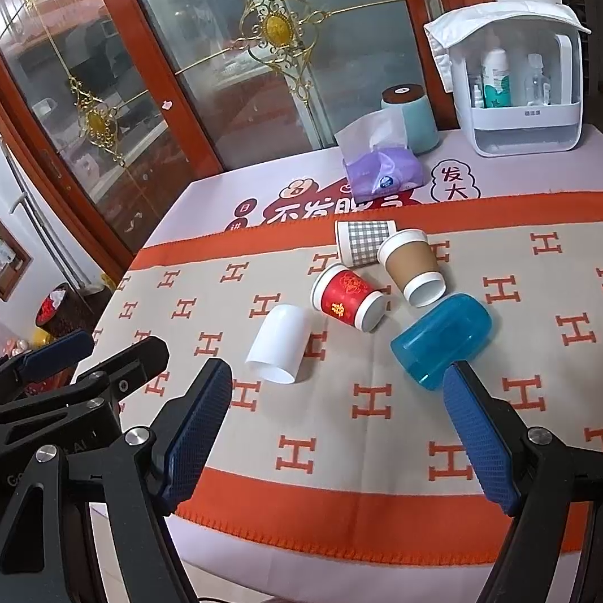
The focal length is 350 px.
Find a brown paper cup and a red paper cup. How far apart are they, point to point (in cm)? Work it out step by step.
Brown paper cup: pixel (408, 259), depth ≈ 45.3 cm
Red paper cup: pixel (342, 295), depth ≈ 44.6 cm
Difference across the image ≈ 9.9 cm
Depth difference = 45.3 - 44.6 = 0.7 cm
Distance = sqrt(difference across the image^2 + depth difference^2) = sqrt(9.9^2 + 0.7^2) = 9.9 cm
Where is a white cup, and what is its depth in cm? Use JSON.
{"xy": [280, 346], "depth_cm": 42.9}
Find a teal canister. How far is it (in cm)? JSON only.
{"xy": [411, 98], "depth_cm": 64.8}
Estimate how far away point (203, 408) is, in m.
0.096
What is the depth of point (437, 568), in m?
0.248
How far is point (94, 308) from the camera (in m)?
1.500
